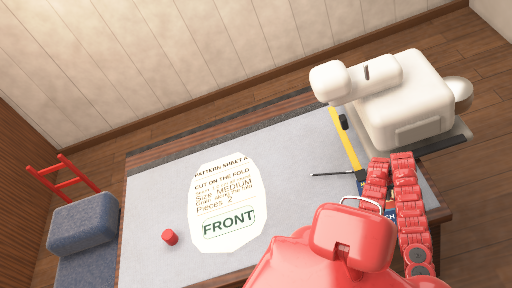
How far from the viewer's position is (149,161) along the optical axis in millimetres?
2665

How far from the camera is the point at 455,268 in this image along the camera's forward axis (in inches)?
92.52

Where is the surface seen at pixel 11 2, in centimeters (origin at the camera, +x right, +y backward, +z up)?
(-190.3, -315.2, 110.1)

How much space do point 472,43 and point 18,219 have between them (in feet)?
13.54

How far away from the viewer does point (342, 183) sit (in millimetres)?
2066

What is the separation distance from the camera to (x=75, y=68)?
11.953 feet

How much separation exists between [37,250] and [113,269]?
149.8cm

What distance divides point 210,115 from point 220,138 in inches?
56.16

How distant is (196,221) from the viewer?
2209 millimetres

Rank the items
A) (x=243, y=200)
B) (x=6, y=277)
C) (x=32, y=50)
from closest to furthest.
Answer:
(x=243, y=200) < (x=6, y=277) < (x=32, y=50)

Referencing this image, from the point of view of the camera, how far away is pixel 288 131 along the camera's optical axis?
2.42 metres

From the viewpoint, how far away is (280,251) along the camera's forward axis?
1.15m

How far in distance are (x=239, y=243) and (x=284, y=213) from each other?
272mm

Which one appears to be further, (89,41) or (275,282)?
(89,41)

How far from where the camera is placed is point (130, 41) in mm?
3541

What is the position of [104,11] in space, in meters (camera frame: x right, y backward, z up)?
(-1.241, -3.317, 1.085)

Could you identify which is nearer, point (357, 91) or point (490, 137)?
point (357, 91)

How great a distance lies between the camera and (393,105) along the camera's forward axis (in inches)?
74.28

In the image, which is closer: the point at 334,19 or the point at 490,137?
the point at 490,137

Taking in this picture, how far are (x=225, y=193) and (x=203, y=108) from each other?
193.4cm

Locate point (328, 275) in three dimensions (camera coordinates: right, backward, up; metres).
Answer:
(0.190, -1.063, -0.345)

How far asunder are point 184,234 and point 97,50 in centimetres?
214.4

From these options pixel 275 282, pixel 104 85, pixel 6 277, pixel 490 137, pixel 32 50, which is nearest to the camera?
pixel 275 282
